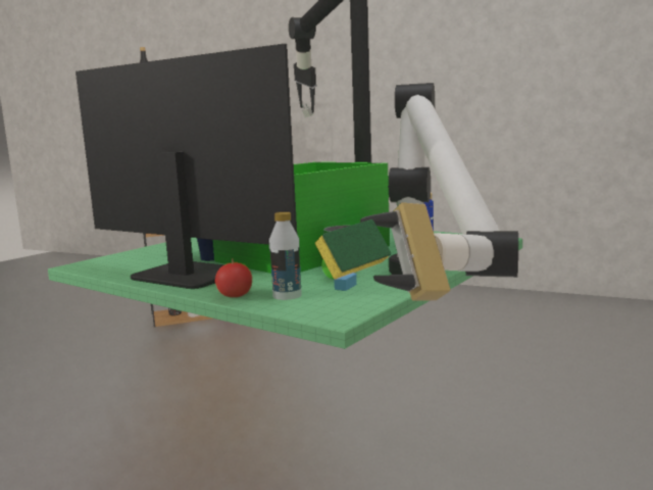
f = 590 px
- The sponge at (353, 248) and the block at (345, 282): which is further from the camera?
= block
- The monitor at (190, 152) is how far from the camera? Report lengths in metres. Digits only.
= 1.27
- Is the separation between the surface at (297, 263) and the camera under 0.53 m? Answer yes or no.
= no
